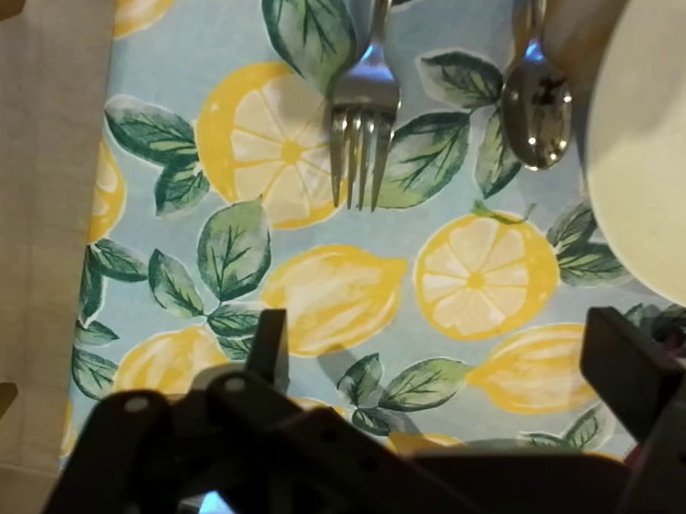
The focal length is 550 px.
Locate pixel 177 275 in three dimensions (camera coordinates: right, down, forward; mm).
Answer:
(-86, 10, 283)

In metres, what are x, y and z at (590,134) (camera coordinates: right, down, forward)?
(0.097, -0.048, 0.218)

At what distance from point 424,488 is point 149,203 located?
0.722ft

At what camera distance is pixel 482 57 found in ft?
0.753

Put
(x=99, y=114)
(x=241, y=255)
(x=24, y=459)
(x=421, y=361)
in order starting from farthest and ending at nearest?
(x=24, y=459) > (x=99, y=114) > (x=421, y=361) > (x=241, y=255)

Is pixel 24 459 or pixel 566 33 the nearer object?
pixel 566 33

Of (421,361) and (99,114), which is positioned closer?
(421,361)

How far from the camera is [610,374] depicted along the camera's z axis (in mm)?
145

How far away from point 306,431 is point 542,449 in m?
0.312

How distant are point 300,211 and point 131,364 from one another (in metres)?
0.137

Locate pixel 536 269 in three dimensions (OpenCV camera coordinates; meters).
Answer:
(0.100, 0.006, 0.286)

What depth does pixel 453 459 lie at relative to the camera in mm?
93

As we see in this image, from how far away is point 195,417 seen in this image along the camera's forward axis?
0.112 metres

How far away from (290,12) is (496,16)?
0.082 m

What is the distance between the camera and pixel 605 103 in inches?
8.50

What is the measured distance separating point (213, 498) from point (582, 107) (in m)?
0.297

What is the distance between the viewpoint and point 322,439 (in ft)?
0.297

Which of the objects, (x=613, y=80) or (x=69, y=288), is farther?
(x=69, y=288)

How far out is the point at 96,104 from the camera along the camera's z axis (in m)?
0.959

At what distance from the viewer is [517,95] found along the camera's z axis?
0.226 m

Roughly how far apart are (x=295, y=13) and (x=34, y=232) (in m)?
1.058

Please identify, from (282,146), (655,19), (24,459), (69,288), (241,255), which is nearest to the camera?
(655,19)

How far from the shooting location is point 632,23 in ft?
0.653
